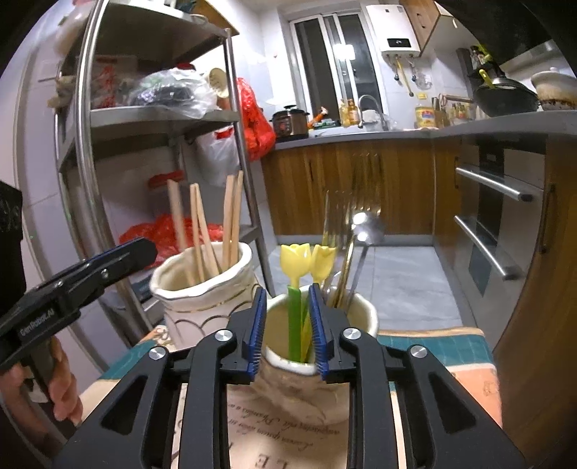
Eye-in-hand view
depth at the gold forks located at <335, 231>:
17cm
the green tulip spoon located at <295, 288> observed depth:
15cm
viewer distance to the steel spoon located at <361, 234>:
15cm
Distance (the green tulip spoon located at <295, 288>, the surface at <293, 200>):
148cm
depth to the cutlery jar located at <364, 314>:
13cm
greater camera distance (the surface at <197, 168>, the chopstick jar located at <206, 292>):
The surface at <197, 168>
